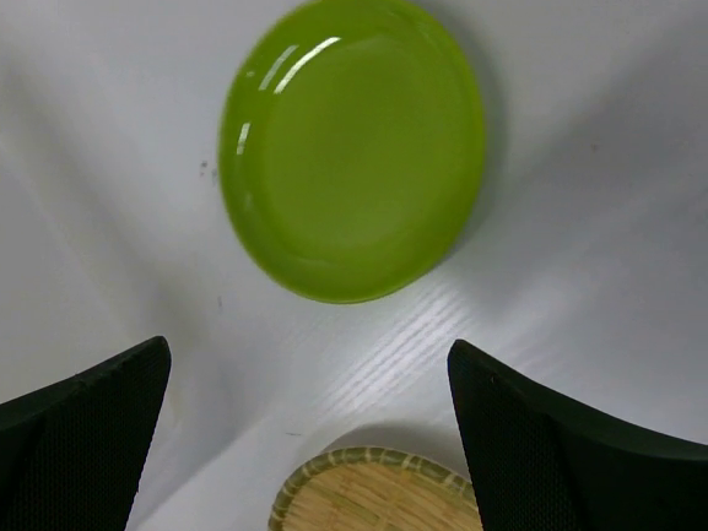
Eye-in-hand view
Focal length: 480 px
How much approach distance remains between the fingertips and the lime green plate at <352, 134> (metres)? 0.134 meters.
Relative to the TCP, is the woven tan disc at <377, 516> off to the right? Yes.
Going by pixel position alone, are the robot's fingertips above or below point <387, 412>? Above.
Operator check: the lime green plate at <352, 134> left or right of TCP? Right.
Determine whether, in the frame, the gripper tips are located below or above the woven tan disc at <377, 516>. Above.
